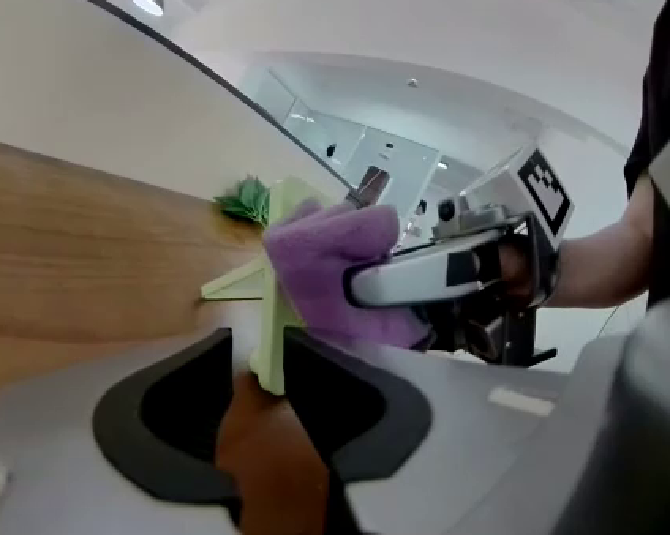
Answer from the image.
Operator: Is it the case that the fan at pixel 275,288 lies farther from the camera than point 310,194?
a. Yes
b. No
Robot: b. No
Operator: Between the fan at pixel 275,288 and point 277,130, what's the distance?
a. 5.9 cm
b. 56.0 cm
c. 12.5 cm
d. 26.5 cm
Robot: b. 56.0 cm
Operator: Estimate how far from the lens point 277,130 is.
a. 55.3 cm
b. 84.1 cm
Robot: a. 55.3 cm
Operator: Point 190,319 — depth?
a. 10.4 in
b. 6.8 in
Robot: b. 6.8 in
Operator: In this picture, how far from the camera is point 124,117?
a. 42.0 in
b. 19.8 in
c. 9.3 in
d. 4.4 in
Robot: c. 9.3 in
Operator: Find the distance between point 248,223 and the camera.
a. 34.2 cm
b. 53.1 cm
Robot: b. 53.1 cm
